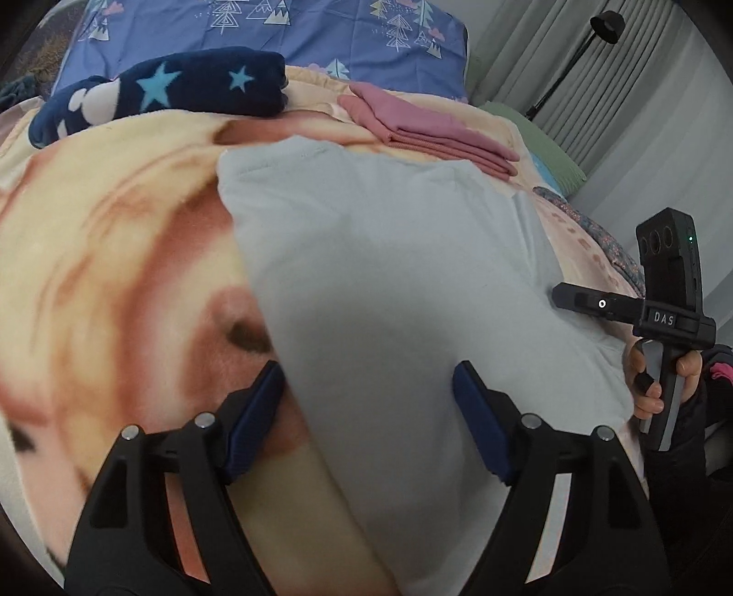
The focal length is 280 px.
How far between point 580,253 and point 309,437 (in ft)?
1.162

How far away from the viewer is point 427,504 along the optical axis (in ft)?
0.274

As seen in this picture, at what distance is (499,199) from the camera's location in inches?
8.59

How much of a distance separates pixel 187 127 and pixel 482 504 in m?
0.316

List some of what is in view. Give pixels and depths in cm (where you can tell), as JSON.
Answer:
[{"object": "blue patterned sheet", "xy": [320, 27]}, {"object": "pale grey garment", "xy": [390, 284], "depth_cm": 13.2}]

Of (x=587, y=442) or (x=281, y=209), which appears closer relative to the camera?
(x=587, y=442)

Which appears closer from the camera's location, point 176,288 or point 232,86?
point 176,288

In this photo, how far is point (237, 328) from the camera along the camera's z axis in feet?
0.351

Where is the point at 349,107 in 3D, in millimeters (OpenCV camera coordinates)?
(-28, -281, 364)

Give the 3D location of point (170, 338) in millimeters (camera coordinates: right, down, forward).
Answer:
(-79, 19, 91)

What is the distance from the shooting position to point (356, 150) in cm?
22.5

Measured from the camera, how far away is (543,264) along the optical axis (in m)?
0.189

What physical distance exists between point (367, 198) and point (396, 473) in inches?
5.65

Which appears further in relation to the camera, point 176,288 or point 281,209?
point 281,209

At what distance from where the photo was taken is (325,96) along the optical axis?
0.396 m

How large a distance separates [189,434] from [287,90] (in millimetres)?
484

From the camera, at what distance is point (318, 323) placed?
0.371 ft

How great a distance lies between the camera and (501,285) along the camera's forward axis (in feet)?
0.521
